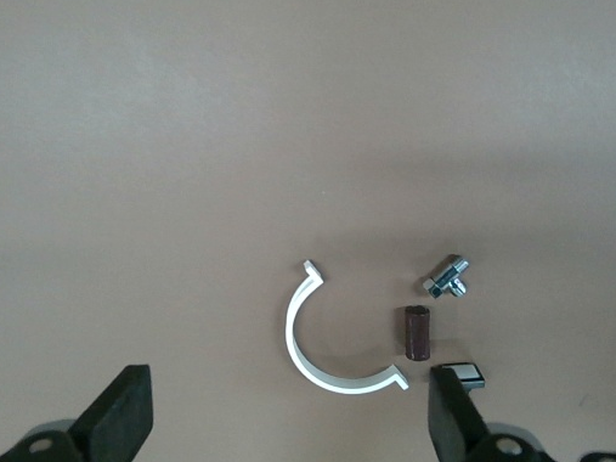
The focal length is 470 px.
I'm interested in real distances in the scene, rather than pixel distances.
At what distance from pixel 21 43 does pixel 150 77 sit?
0.141 meters

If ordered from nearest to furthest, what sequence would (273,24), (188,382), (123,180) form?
(273,24)
(123,180)
(188,382)

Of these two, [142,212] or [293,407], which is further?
[293,407]

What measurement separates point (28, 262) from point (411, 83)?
491mm

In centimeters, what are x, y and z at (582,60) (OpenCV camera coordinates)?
(31.3, -19.5, 51.9)

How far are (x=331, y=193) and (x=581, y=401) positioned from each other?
0.433 m

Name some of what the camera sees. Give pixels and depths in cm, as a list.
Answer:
- clip (310, 370): 58.1 cm

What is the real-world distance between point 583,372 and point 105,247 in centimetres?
62.1

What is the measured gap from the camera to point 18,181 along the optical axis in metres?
0.540

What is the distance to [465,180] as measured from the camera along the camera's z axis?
0.548 meters

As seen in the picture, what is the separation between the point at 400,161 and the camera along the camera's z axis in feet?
1.776

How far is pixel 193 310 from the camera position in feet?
1.894

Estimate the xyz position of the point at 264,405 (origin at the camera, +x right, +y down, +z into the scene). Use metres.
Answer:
(-0.055, 0.221, 0.606)

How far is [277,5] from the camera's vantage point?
50.2 cm

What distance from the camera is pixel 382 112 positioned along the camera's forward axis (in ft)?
1.736

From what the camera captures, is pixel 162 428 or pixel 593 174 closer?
pixel 593 174

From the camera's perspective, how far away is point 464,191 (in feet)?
1.805

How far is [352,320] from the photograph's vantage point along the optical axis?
1.915 feet
